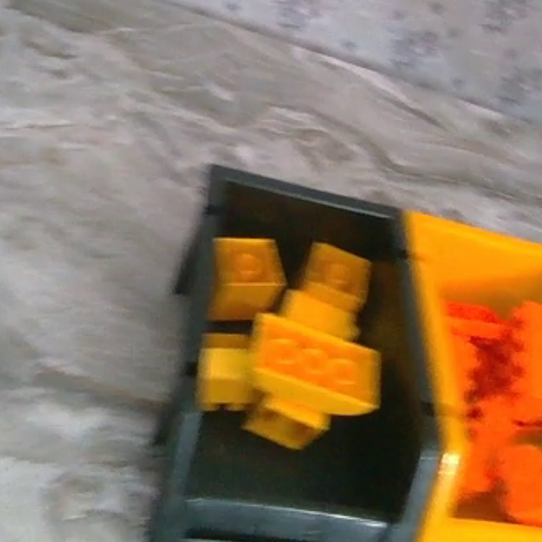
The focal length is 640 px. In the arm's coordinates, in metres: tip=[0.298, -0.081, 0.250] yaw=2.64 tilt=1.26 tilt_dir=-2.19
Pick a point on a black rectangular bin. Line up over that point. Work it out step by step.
Black rectangular bin: at (273, 526)
Spot straight below the gripper: below the image
Offset right in the image ≈ 0.070 m
Offset up in the image ≈ 0.049 m
Image right, in the arm's axes = (cos(yaw), sin(yaw)) = (cos(2.64), sin(2.64)) = (-0.877, 0.481)
Image up, in the arm's axes = (-sin(yaw), cos(yaw)) = (-0.481, -0.877)
Move = offset right × image right + offset up × image up = 0.070 × (-0.877, 0.481) + 0.049 × (-0.481, -0.877) = (-0.085, -0.009) m
New position = tip + move = (0.298, -0.081) + (-0.085, -0.009) = (0.213, -0.090) m
Length of the move = √((-0.085)² + (-0.009)²) = 0.085 m
Already lined up (within 0.02 m)? 0.085 ≥ 0.02, so no
